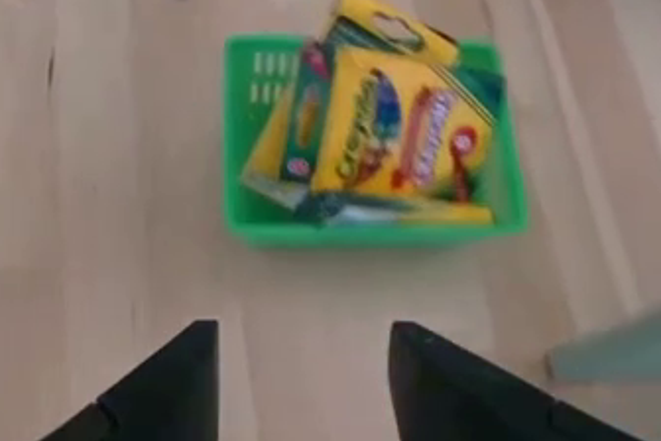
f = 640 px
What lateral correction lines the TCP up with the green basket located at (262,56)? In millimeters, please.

Roughly 6 mm to the left.

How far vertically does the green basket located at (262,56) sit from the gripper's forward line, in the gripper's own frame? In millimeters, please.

30 mm up.

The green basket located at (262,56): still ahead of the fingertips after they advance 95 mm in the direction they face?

yes

